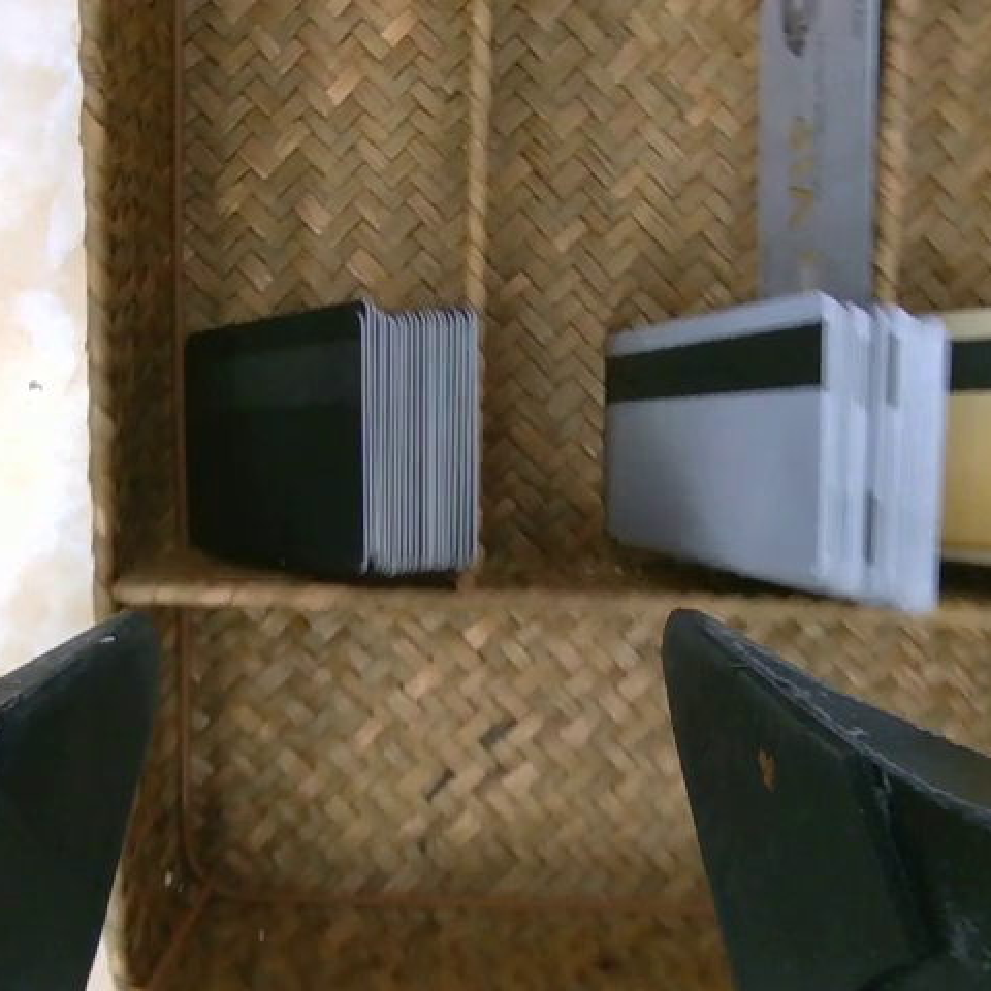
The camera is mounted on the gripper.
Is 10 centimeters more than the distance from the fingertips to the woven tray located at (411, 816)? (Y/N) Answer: N
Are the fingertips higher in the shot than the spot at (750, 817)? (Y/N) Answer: Y
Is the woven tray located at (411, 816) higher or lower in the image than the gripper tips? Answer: lower
